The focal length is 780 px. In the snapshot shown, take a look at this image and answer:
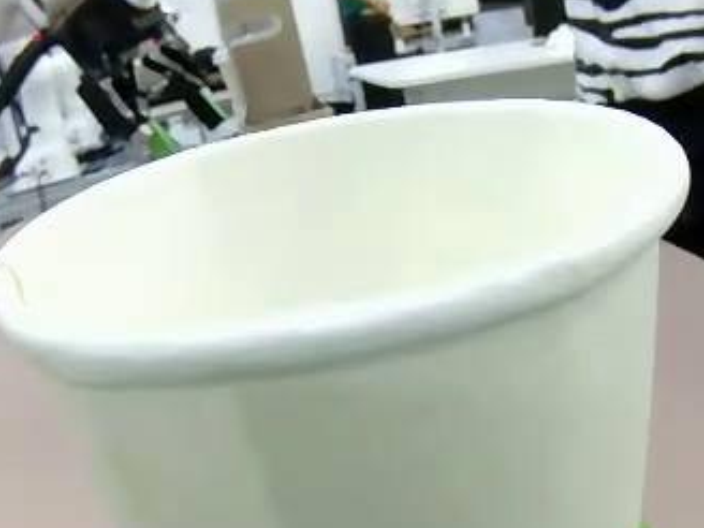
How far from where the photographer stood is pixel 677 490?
27.0 centimetres

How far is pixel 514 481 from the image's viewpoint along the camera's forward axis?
7.1cm

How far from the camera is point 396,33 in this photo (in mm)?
5131

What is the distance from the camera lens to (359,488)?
6.8cm

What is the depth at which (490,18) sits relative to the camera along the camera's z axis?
4.770 m

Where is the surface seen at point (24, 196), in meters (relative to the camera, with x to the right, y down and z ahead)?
(-0.985, -0.217, 2.221)

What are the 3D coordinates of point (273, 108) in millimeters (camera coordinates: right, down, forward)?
(-86, -172, 849)

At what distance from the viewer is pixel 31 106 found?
2.233 m

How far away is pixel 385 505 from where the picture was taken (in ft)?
0.227

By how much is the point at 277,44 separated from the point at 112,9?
0.724ft

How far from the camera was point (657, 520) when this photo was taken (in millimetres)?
256

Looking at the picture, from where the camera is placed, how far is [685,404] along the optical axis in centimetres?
32.1

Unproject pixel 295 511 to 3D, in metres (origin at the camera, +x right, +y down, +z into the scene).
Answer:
(-0.005, 0.023, 0.070)
